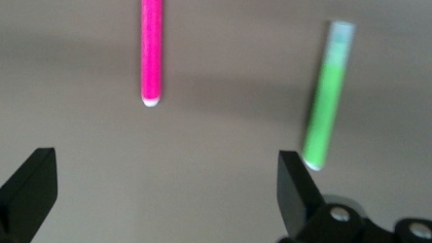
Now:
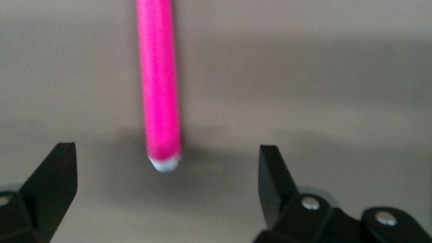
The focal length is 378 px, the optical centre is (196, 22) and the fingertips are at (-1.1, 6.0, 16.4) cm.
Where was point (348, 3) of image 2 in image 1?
[265, 23]
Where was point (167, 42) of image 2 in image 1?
[158, 36]
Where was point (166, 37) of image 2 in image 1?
[157, 33]
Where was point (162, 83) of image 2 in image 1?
[153, 58]
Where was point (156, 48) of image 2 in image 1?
[151, 39]
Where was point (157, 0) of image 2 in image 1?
[153, 12]
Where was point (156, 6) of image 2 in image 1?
[152, 16]
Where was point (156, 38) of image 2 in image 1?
[151, 34]
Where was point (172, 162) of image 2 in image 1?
[155, 101]
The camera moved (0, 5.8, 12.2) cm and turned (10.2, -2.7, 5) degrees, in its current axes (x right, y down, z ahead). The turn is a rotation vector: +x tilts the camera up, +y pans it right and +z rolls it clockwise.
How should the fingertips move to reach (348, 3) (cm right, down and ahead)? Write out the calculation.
Same point in image 1: (265, 23)
Lens distortion: small
Without the rotation = (265, 23) rotated by (-10.2, 2.7, -5) degrees = (288, 84)
Disparity in y = 84 - 3 = 81 px
Pixels from centre = 84 - 22 = 62 px
Depth = (focal length * move down - pixels from centre * move ahead) / disparity = (378 * 5.8 - 62 * 12.2) / 81 = (2192.4 - 756.4) / 81 = 1436 / 81 = 17.7 cm
Right of the camera = (x - centre x) * depth / focal length = (348 - 196) * 17.7 / 378 = 7.1 cm
Down from the camera = (y - centre y) * depth / focal length = (3 - 22) * 17.7 / 378 = -0.9 cm
Offset = (right, down, depth) - fingertips = (7.1, -0.9, 17.7) - (-1.1, 6.0, 16.4) = (8.2, -6.9, 1.3) cm
Between the fingers? no
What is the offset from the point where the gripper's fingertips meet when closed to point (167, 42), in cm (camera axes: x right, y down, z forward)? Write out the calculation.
Same point in image 1: (158, 36)
Lens distortion: small
Without the rotation = (158, 36) rotated by (-10.2, 2.7, -5) degrees = (180, 107)
Disparity in y = 107 - 42 = 65 px
Pixels from centre = 107 - 22 = 85 px
Depth = (focal length * move down - pixels from centre * move ahead) / disparity = (378 * 5.8 - 85 * 12.2) / 65 = (2192.4 - 1037) / 65 = 1155.4 / 65 = 17.8 cm
Right of the camera = (x - centre x) * depth / focal length = (167 - 196) * 17.8 / 378 = -1.4 cm
Down from the camera = (y - centre y) * depth / focal length = (42 - 22) * 17.8 / 378 = 0.9 cm
Offset = (right, down, depth) - fingertips = (-1.4, 0.9, 17.8) - (-1.1, 6.0, 16.4) = (-0.3, -5.1, 1.4) cm
Between the fingers? no
